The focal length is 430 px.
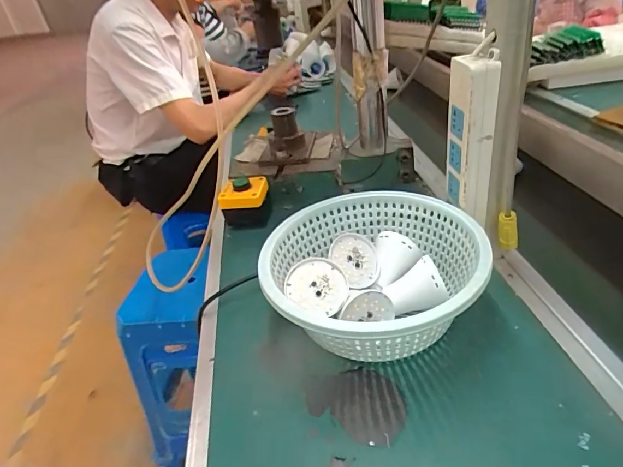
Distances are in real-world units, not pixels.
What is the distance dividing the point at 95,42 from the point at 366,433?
118.4cm

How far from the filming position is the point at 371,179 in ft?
2.482

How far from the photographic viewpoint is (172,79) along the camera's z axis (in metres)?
1.128

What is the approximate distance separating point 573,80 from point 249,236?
37.66 inches

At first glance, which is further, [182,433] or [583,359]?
[182,433]

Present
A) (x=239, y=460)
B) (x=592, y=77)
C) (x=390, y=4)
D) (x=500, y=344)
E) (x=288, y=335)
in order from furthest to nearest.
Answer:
1. (x=390, y=4)
2. (x=592, y=77)
3. (x=288, y=335)
4. (x=500, y=344)
5. (x=239, y=460)

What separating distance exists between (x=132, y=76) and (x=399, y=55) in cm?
83.4

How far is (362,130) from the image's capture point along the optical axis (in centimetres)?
79.8

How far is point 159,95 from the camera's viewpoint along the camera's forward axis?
1.124 m

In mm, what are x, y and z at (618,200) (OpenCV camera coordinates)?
(503, -54, 664)

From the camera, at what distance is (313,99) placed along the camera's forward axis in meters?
1.306

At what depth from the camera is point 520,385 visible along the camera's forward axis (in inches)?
15.83

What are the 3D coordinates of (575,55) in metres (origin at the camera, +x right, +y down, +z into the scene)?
(0.662, -0.448, 1.025)

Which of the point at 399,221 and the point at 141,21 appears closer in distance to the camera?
the point at 399,221

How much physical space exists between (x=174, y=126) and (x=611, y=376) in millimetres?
1106

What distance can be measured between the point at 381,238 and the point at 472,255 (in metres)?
0.112

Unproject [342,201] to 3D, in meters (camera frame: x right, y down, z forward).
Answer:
(0.042, -0.043, 0.563)

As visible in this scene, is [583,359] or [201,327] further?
[201,327]

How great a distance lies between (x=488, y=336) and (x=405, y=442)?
15.4cm

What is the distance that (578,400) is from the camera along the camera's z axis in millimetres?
383

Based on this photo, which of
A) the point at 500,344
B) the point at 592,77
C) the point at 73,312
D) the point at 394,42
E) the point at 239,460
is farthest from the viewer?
the point at 73,312

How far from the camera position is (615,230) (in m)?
0.650

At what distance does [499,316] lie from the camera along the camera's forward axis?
1.545 ft
